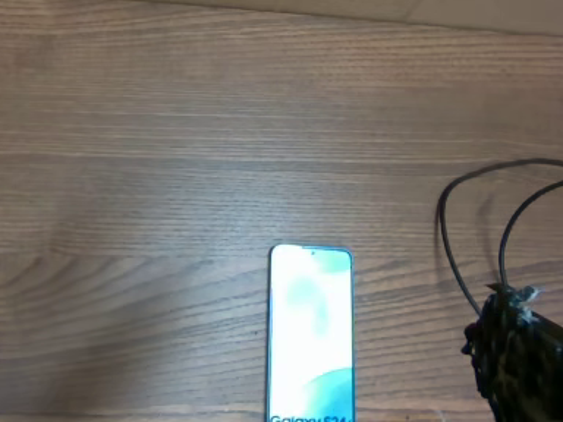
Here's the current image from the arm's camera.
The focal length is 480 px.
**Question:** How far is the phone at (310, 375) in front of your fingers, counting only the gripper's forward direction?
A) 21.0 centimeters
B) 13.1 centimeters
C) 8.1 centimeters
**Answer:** A)

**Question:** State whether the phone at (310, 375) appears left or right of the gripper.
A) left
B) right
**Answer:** B)

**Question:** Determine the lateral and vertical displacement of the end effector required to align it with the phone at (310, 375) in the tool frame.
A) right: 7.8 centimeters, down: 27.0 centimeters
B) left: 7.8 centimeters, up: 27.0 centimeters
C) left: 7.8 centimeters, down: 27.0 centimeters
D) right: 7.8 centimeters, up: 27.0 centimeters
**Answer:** A)

